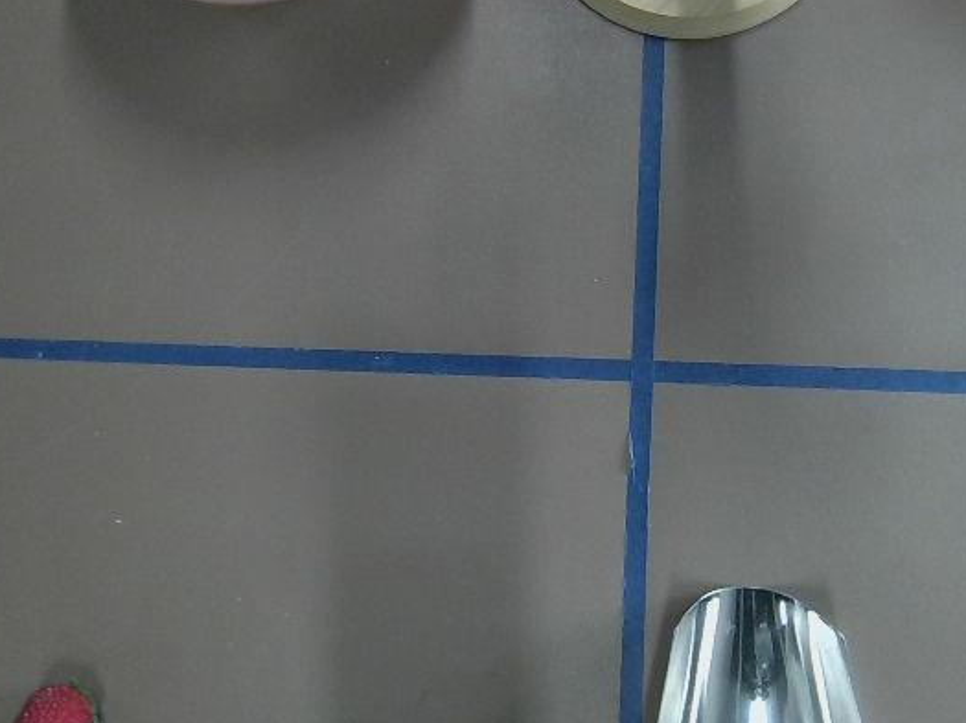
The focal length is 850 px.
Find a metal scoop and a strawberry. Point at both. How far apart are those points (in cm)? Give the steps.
Metal scoop: pixel (759, 714), depth ≈ 35.0 cm
Strawberry: pixel (59, 720), depth ≈ 36.8 cm
Offset across the image ≈ 29.9 cm
Depth offset = 36.8 − 35.0 = 1.8 cm
Total distance = √(offset across the image² + depth offset²) = √(29.9² + 1.8²) = 30.0 cm
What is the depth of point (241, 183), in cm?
40.6
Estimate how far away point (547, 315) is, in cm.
39.1
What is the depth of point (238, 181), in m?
0.406
